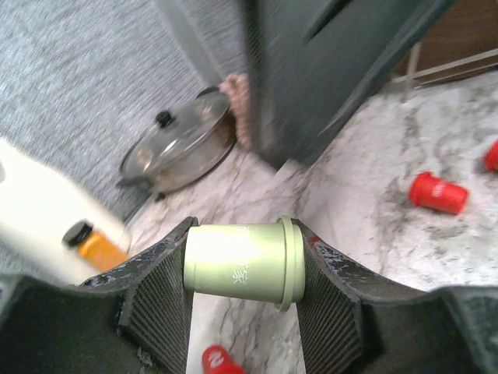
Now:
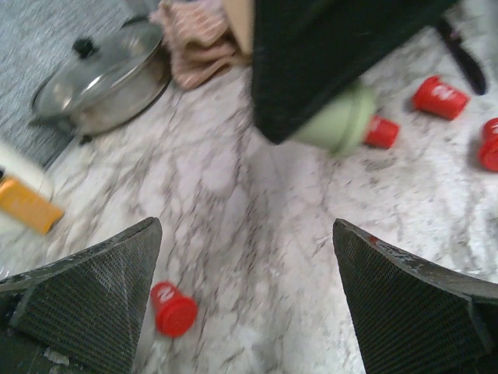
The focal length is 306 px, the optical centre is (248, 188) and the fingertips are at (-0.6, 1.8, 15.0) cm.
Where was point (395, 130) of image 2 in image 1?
[464, 194]
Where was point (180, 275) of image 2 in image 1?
[233, 339]
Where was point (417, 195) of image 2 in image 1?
[495, 272]
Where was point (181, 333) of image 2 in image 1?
out of view
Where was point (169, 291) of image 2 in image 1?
[219, 356]
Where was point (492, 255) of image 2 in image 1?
out of view
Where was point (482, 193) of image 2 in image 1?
out of view
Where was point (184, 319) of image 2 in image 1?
out of view
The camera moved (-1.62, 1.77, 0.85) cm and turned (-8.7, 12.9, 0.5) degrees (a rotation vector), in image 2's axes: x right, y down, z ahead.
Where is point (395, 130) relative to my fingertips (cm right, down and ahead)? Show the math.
Same point in image 1: (464, 194)
Lens distortion: small
Corrected for the turn = (464, 194) rotated by (8.7, -12.9, -0.5) degrees = (375, 148)
Disparity in x = 375 - 395 = -20 px
Pixels from centre = 375 - 248 = 127 px
Depth = (focal length * move right - pixels from centre * move ahead) / disparity = (306 * (-1.62) - 127 * 0.85) / (-20) = (-495.72 - 107.95) / (-20) = -603.67 / (-20) = 30.2 cm
Right of the camera = (x - centre x) * depth / focal length = (395 - 248) * 30.2 / 306 = 14.5 cm
Down from the camera = (y - centre y) * depth / focal length = (130 - 188) * 30.2 / 306 = -5.7 cm
Offset = (right, down, depth) - fingertips = (14.5, -5.7, 30.2) - (-0.6, 1.8, 15.0) = (15.1, -7.5, 15.2) cm
Would closing now pinch that exact spot? no
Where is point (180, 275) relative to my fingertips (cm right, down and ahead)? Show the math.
Same point in image 1: (233, 339)
Lens distortion: small
Corrected for the turn = (233, 339) rotated by (8.7, -12.9, -0.5) degrees = (166, 289)
Disparity in x = 166 - 180 = -14 px
Pixels from centre = 166 - 248 = -82 px
Depth = (focal length * move right - pixels from centre * move ahead) / disparity = (306 * (-1.62) - (-82) * 0.85) / (-14) = (-495.72 - (-69.7)) / (-14) = -426.02 / (-14) = 30.4 cm
Right of the camera = (x - centre x) * depth / focal length = (180 - 248) * 30.4 / 306 = -6.8 cm
Down from the camera = (y - centre y) * depth / focal length = (275 - 188) * 30.4 / 306 = 8.6 cm
Offset = (right, down, depth) - fingertips = (-6.8, 8.6, 30.4) - (-0.6, 1.8, 15.0) = (-6.2, 6.8, 15.4) cm
Would closing now pinch that exact spot? no
